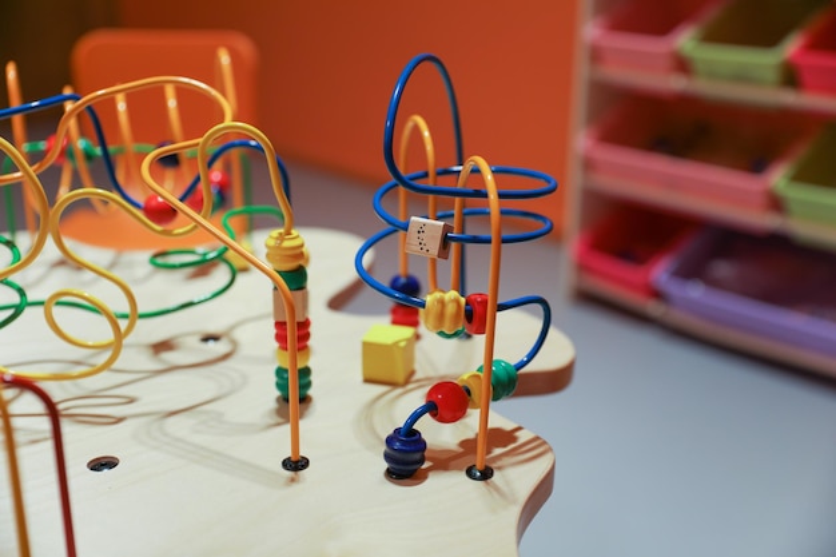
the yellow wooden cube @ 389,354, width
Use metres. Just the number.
0.041

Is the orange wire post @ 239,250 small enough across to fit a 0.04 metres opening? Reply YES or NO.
NO.

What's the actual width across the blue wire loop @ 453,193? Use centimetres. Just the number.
14.8

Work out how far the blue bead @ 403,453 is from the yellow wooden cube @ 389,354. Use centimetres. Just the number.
13.8

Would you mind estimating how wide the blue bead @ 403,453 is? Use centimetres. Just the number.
2.7

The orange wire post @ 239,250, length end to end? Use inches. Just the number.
8.9

